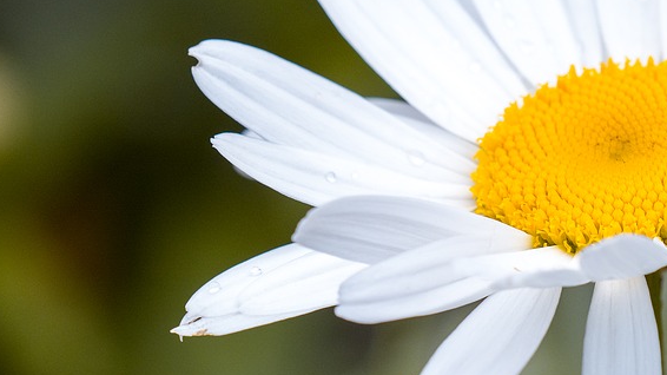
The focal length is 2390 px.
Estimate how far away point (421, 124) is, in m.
0.21
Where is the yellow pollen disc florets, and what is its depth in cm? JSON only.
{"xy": [618, 157], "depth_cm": 20.0}
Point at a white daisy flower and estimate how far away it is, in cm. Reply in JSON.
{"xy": [602, 135], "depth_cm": 20.0}
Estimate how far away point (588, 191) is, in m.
0.20
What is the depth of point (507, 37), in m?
0.21
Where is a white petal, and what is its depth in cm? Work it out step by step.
Location: (317, 113)
Opposite edges: (191, 53), (468, 173)
Apparent size = sqrt((468 - 191)^2 + (173 - 53)^2) = 302 px
Actual size ≈ 2.5 cm
Distance from the camera = focal length * actual size / apparent size = 2390 * 2.5 / 302 = 19.8 cm
